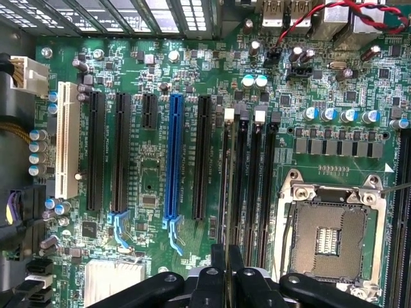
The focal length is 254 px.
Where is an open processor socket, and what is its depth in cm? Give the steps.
Location: (331, 237)
Opposite edges: (275, 228), (383, 239)
Apparent size = sqrt((383 - 275)**2 + (239 - 228)**2) = 109 px
True size ~ 7.8 cm
Distance from the camera = focal length * true size / apparent size = 254 * 7.8 / 109 = 18.2 cm
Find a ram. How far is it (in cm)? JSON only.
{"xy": [226, 193], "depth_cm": 19.0}
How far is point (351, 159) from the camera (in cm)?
18.1
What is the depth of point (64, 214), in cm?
20.2
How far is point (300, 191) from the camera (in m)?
0.180
